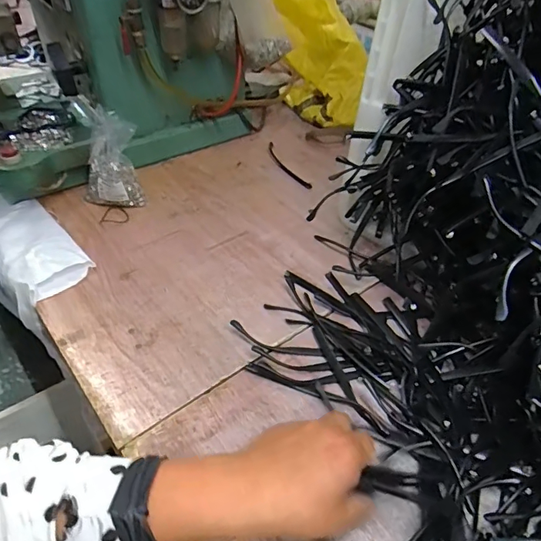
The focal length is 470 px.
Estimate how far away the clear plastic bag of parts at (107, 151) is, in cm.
59.9
